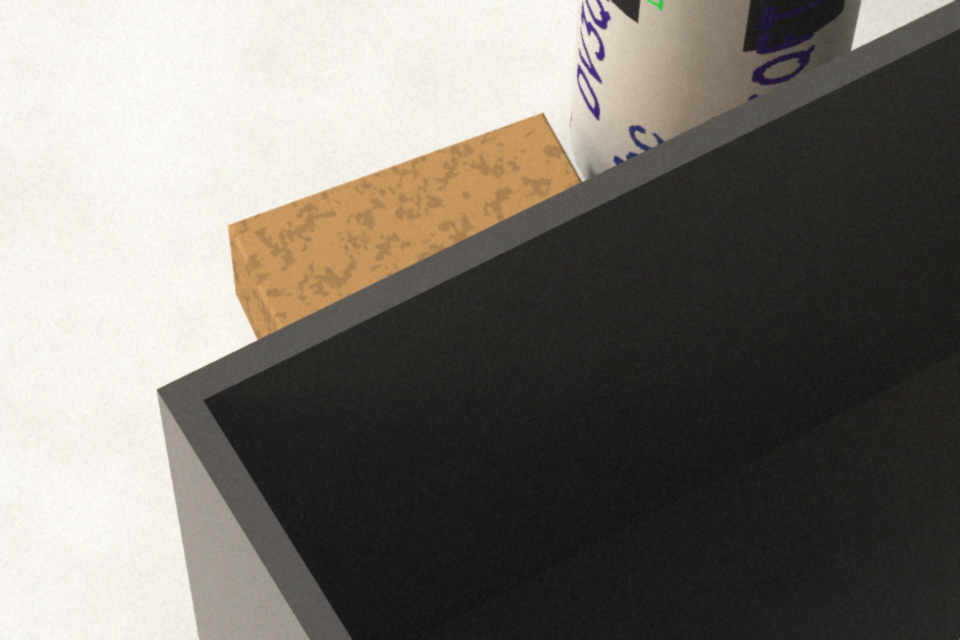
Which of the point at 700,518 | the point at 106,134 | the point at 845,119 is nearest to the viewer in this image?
the point at 845,119

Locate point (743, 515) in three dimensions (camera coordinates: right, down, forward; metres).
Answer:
(0.049, 0.037, 0.520)

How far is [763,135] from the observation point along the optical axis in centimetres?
42.6

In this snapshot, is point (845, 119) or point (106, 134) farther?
point (106, 134)

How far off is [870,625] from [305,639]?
161 millimetres

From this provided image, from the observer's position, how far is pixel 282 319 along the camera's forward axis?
514mm

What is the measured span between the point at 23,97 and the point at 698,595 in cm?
17.7

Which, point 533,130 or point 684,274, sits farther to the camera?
point 533,130

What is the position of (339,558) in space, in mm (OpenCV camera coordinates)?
(-23, 40, 461)

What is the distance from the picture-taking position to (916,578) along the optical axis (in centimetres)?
51.3

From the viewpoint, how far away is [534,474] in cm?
47.7

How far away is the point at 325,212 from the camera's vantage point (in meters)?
0.527

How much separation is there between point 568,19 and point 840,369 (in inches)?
4.41

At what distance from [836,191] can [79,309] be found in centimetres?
16.5

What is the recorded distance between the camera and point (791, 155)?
43.6 centimetres

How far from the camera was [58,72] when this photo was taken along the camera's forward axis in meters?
0.575

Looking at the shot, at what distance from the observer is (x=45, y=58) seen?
577 mm

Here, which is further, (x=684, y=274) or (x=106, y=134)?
(x=106, y=134)

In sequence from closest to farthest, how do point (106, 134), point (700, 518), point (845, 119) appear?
point (845, 119), point (700, 518), point (106, 134)

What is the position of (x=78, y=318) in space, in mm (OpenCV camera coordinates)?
(-79, 0, 544)

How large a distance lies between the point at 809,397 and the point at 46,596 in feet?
0.480

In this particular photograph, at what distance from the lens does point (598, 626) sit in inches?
19.97

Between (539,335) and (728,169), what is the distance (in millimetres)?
40
